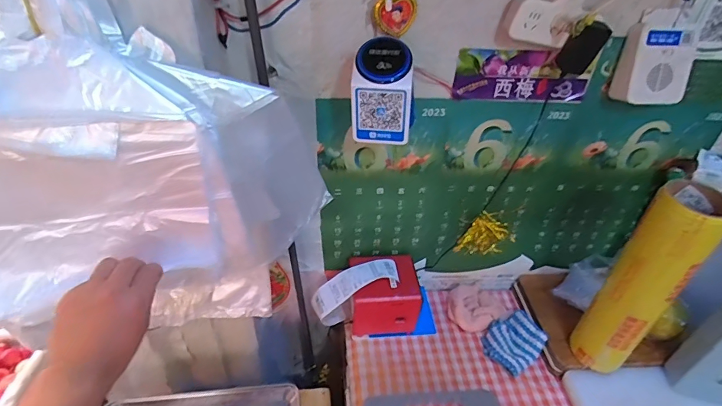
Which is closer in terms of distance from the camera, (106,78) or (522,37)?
(106,78)

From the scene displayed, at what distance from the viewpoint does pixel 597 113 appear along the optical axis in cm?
72.6

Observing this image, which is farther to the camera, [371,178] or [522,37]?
[371,178]

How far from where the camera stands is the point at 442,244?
86.7 centimetres

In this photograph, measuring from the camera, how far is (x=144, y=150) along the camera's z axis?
0.432 metres

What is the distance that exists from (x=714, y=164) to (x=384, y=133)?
0.650 m

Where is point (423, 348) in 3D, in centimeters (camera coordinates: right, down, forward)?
(11.9, 27.8, 82.4)

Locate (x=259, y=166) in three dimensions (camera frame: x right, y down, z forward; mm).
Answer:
(-125, -45, 531)

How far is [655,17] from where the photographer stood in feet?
2.088

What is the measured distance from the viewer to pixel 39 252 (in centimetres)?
46.4

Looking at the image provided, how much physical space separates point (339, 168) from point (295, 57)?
20.4 cm

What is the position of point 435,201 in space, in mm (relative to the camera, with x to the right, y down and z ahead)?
(140, -3, 810)

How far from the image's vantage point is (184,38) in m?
0.480

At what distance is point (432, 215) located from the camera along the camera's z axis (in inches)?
32.56

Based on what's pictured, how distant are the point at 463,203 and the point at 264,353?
1.889 feet

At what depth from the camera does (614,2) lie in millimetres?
632

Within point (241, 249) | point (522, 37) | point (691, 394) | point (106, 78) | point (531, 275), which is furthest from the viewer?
point (531, 275)

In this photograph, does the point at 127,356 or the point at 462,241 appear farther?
the point at 462,241

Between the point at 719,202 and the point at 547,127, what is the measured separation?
0.262m

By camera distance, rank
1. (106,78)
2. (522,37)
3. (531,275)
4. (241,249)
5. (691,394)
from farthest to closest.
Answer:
1. (531,275)
2. (691,394)
3. (522,37)
4. (241,249)
5. (106,78)

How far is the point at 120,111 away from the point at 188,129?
6.1cm

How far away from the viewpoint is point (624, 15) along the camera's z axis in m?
0.646

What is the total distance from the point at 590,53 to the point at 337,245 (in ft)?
1.723
